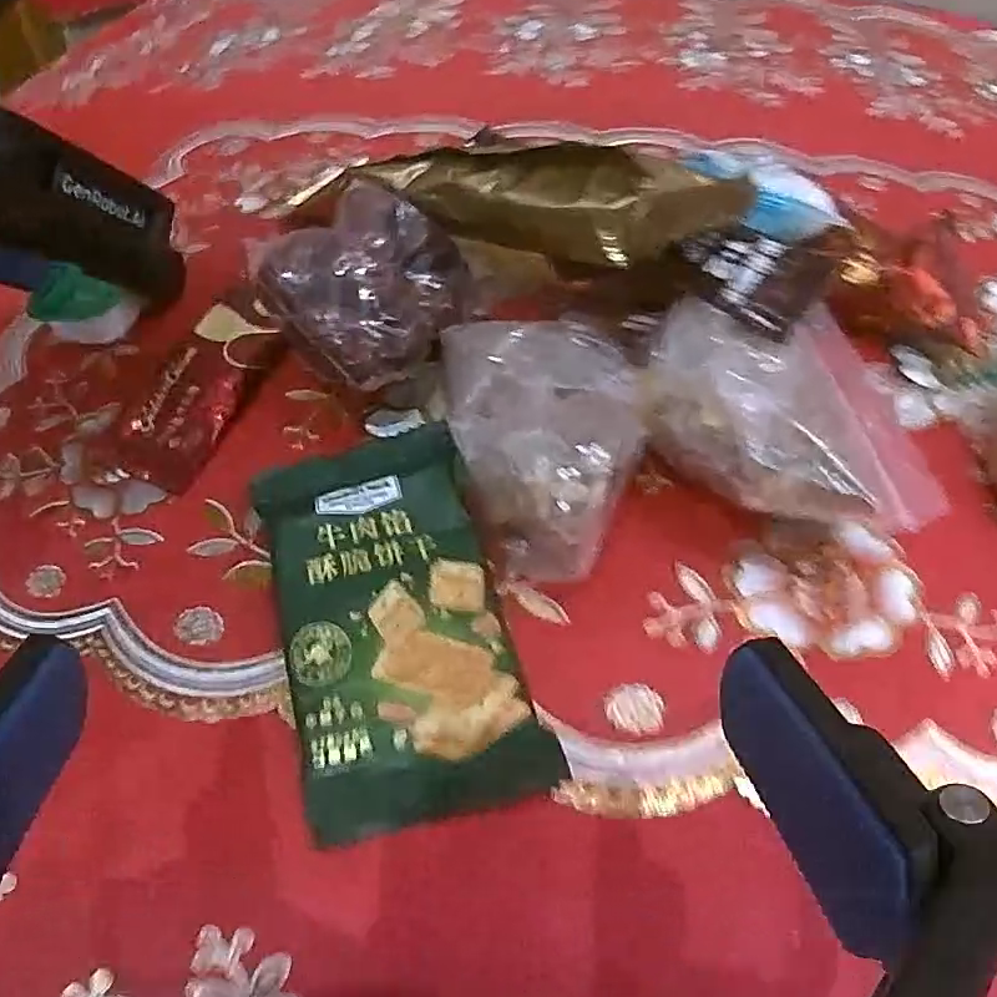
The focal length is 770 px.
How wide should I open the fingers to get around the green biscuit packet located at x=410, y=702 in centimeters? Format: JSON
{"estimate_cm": 4.8}
